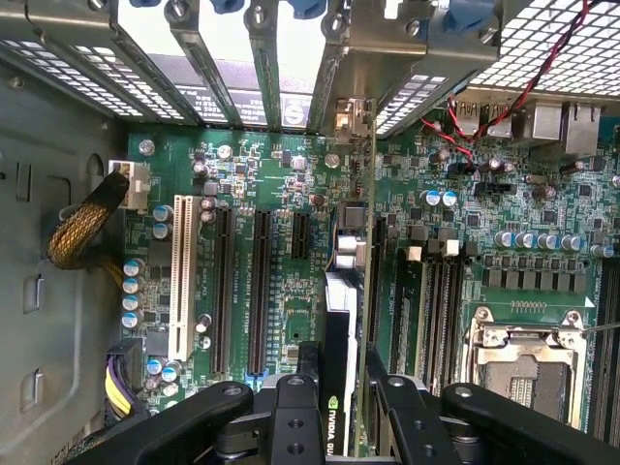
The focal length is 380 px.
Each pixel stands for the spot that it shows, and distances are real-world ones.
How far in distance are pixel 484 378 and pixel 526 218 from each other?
0.313ft

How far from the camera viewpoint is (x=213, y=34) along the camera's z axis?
10.2 cm

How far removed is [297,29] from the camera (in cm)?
10.0

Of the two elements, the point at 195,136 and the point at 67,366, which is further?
the point at 195,136

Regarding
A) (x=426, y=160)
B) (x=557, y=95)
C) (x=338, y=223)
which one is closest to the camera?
(x=338, y=223)

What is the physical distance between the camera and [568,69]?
6.04 inches

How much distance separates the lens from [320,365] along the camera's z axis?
14.4cm

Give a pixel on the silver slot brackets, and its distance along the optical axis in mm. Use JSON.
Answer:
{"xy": [264, 60], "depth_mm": 116}

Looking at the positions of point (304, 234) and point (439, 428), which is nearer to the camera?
point (439, 428)

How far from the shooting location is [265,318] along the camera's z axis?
0.686 feet

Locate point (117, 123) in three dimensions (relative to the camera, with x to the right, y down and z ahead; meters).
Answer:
(-0.100, -0.059, 0.197)

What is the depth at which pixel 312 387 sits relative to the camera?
0.372 ft

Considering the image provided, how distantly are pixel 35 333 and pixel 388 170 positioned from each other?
0.590ft

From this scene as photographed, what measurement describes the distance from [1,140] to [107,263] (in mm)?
80

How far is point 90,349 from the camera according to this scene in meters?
0.19

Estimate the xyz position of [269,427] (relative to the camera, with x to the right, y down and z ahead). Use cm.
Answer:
(-1.0, 4.7, 9.3)

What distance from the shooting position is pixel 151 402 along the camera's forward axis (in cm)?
20.9
